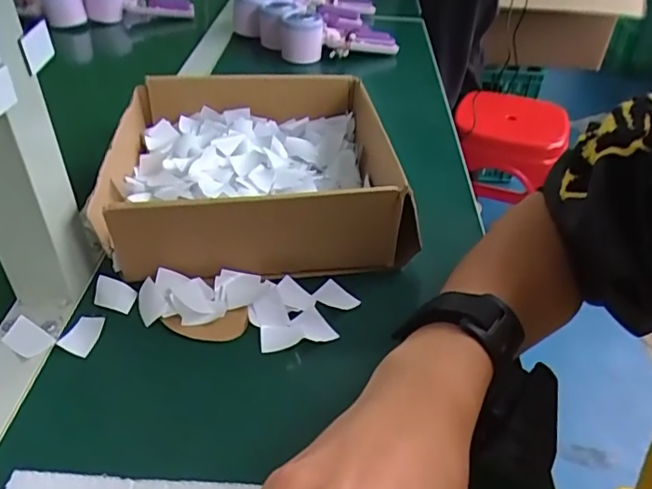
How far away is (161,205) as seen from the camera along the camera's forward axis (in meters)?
0.343

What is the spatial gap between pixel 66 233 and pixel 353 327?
199mm

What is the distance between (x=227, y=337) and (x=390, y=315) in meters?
0.113

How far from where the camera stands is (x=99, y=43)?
0.856 m

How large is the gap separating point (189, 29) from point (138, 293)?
0.603m

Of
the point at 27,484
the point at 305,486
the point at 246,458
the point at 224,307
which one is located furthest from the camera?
the point at 224,307

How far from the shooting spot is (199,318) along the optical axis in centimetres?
36.3

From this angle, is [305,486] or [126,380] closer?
[305,486]

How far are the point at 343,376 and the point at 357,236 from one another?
99 mm

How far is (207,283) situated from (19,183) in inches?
5.25

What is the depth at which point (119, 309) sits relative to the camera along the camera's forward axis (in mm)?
374

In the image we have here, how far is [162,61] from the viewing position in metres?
0.920

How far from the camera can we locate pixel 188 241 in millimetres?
367

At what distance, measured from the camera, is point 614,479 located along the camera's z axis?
3.523 feet

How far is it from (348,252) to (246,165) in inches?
4.64

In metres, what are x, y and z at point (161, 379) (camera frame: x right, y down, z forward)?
(-0.104, 0.085, 0.344)

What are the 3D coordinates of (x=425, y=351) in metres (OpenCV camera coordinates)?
(0.048, 0.051, 0.261)

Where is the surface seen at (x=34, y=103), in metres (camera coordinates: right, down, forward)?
(-0.168, -0.081, 0.315)

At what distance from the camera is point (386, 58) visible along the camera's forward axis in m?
0.764

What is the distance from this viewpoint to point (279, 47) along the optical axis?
28.44 inches

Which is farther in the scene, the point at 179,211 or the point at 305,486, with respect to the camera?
the point at 179,211

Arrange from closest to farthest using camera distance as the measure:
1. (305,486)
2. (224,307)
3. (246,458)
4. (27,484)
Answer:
(305,486) < (27,484) < (246,458) < (224,307)

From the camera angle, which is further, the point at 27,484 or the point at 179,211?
the point at 179,211
